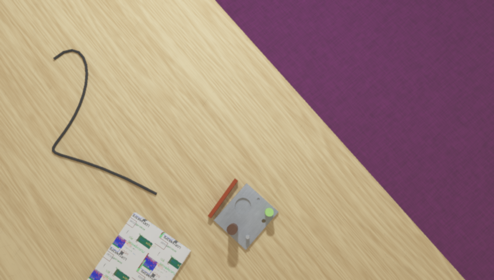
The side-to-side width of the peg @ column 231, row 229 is 1 in.
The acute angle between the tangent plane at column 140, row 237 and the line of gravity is 90°.
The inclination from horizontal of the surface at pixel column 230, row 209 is 0°.
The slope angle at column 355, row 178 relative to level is 0°.
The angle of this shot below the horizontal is 80°.
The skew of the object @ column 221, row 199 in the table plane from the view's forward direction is 38°.
